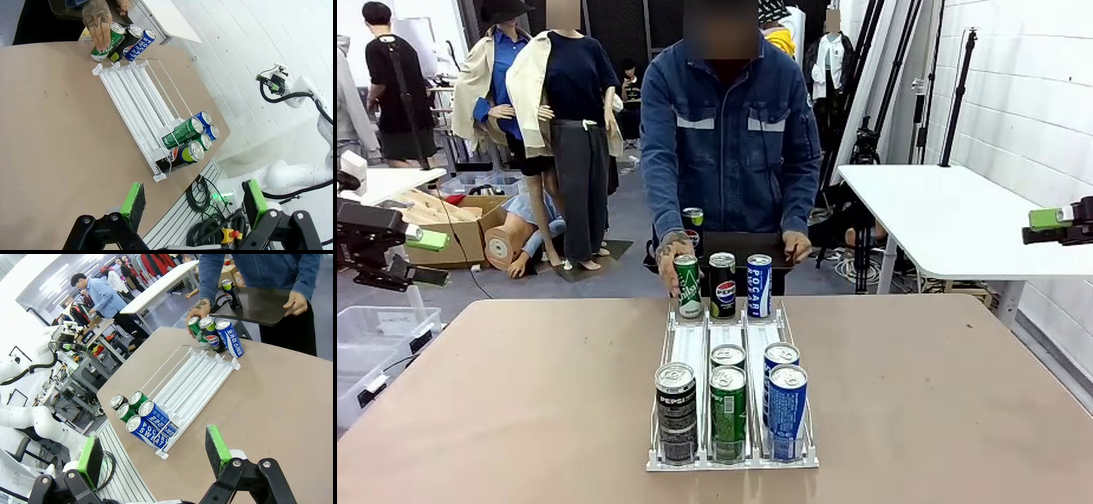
**From the camera's point of view, is the spot at pixel (29,305) or the spot at pixel (36,397) farther away? Answer in a sentence.**
Measured from the camera, the farther of the spot at pixel (36,397) and the spot at pixel (29,305) is the spot at pixel (29,305).

**From the camera's point of view, is the dark tray at pixel (261,304) or the spot at pixel (228,273) farther away? Answer in a sentence.**
Measured from the camera, the farther of the spot at pixel (228,273) and the dark tray at pixel (261,304) is the spot at pixel (228,273).

**From the camera's point of view, is the spot at pixel (192,343) or the spot at pixel (124,323) farther away? Answer in a sentence.**
Measured from the camera, the farther of the spot at pixel (124,323) and the spot at pixel (192,343) is the spot at pixel (124,323).

**From the camera's point of view, is the spot at pixel (161,358) or the spot at pixel (206,312) farther away? Answer in a sentence.**
Measured from the camera, the farther of the spot at pixel (206,312) and the spot at pixel (161,358) is the spot at pixel (161,358).

**How far apart are the spot at pixel (206,312) and the dark tray at pixel (261,304) in real space, point to point? (Unit: feet) Answer in a sentence.**
The 3D distance between the spot at pixel (206,312) and the dark tray at pixel (261,304) comes to 0.8 ft.

**How much distance lies between the spot at pixel (161,358) and the spot at pixel (192,343), point to point? (Unit: feet) Answer in a sentence.**
The distance separating the spot at pixel (161,358) and the spot at pixel (192,343) is roughly 0.6 ft.

**If you measured straight from the spot at pixel (29,305) to the spot at pixel (228,273) with a ruler, what would you get? (Unit: feet) Answer in a sentence.**
In the real scene, the spot at pixel (29,305) and the spot at pixel (228,273) are separated by 14.0 ft, point to point.

**How far would I have to move to get from the spot at pixel (36,397) to the spot at pixel (124,323) in a straight line? (Unit: feet) Answer in a sentence.**
A string stretched from the spot at pixel (36,397) to the spot at pixel (124,323) would measure 5.3 ft.

